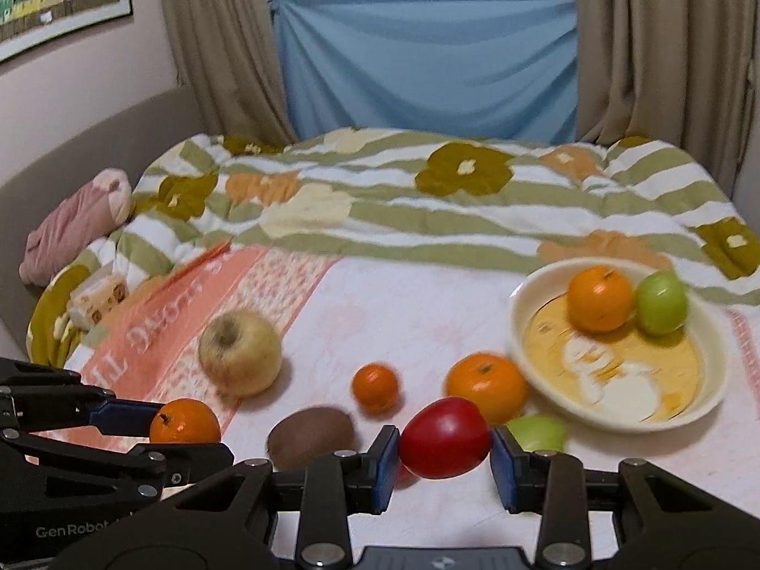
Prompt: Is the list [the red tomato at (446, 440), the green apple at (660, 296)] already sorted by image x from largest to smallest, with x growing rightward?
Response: no

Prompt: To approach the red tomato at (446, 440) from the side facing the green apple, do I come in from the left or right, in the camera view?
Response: right

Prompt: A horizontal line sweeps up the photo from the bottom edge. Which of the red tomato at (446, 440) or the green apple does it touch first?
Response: the red tomato

